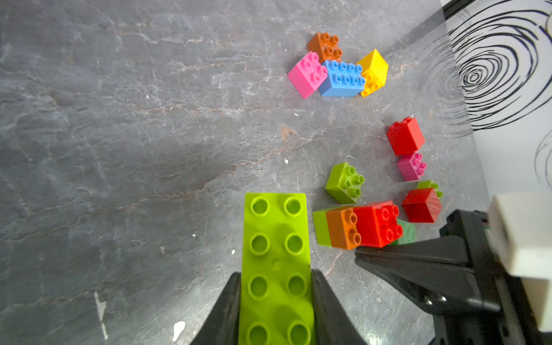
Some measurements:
How wide is the pink brick at (307, 74), for grasping purposes?
1) 10.3 centimeters
2) 3.7 centimeters
3) 6.2 centimeters
2
What is the direct line distance between the blue brick at (343, 83) and the green brick at (277, 313)?
1) 23.2 centimeters
2) 44.0 centimeters
1
Which of the blue brick at (343, 83) and the green brick at (277, 313) is at the front, depth-wise?
1) the green brick
2) the blue brick
1
